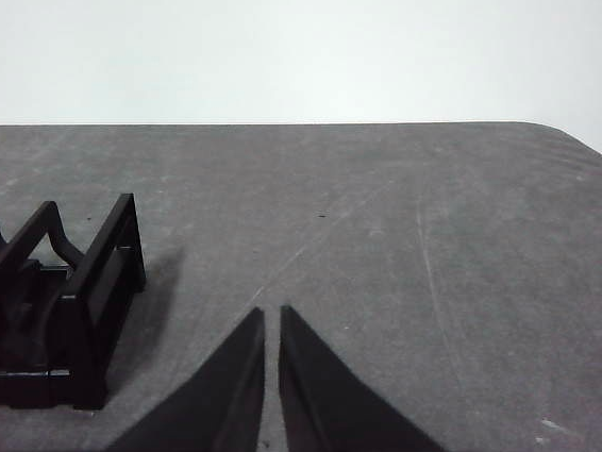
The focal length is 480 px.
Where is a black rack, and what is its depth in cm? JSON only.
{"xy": [19, 332], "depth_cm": 27.1}
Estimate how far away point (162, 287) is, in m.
0.366
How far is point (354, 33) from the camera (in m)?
0.678
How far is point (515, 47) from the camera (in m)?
0.690
